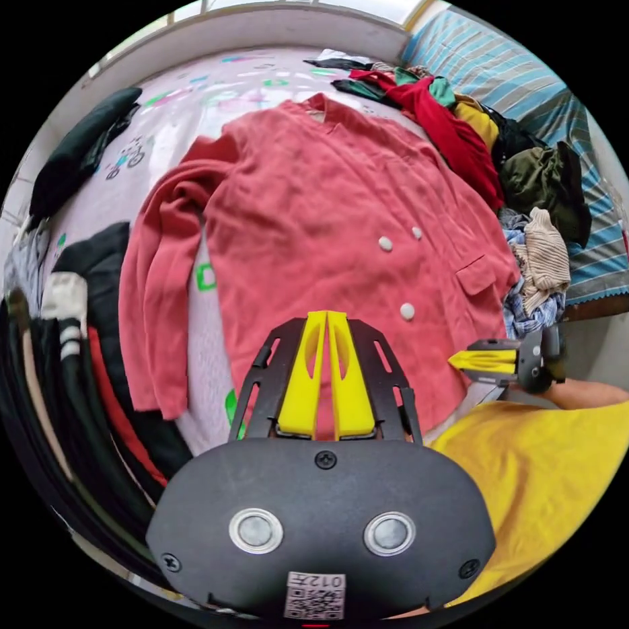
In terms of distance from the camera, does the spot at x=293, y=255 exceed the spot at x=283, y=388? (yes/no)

yes

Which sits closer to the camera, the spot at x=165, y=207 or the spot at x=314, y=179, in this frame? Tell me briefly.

The spot at x=165, y=207 is nearer.

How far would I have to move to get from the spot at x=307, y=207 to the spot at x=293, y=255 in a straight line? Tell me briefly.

Looks like 92 mm.

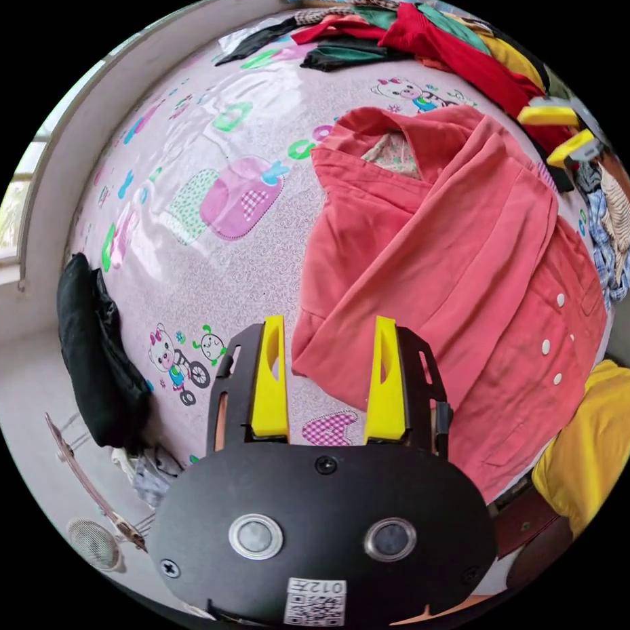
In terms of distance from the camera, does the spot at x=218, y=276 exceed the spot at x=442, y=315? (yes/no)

yes

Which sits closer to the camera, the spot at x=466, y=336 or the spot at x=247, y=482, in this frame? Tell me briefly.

The spot at x=247, y=482 is nearer.

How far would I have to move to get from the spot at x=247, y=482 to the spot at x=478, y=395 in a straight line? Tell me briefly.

Looks like 341 mm.

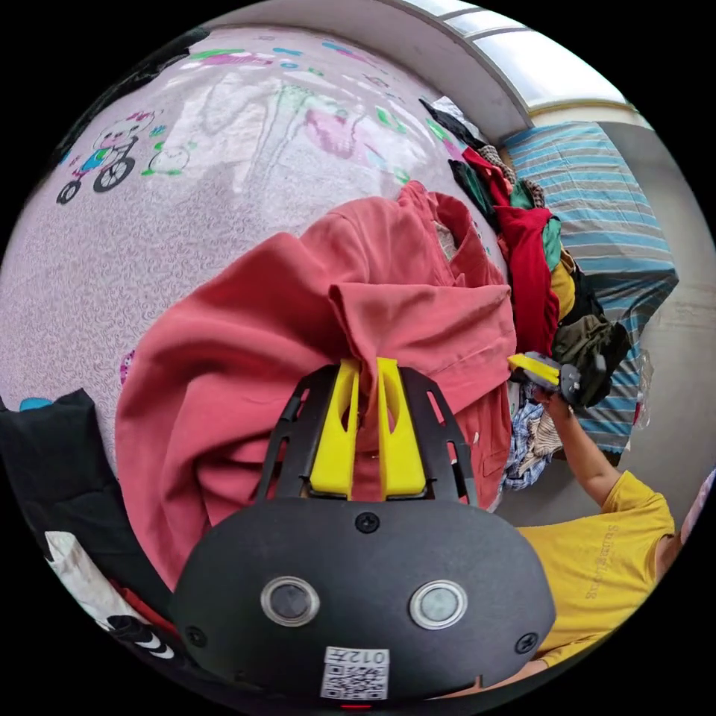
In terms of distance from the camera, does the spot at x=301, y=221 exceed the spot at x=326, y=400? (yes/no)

yes

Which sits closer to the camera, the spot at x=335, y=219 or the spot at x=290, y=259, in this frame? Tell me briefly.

The spot at x=290, y=259 is nearer.

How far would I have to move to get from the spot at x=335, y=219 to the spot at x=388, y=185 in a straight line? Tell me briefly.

Looks like 208 mm.

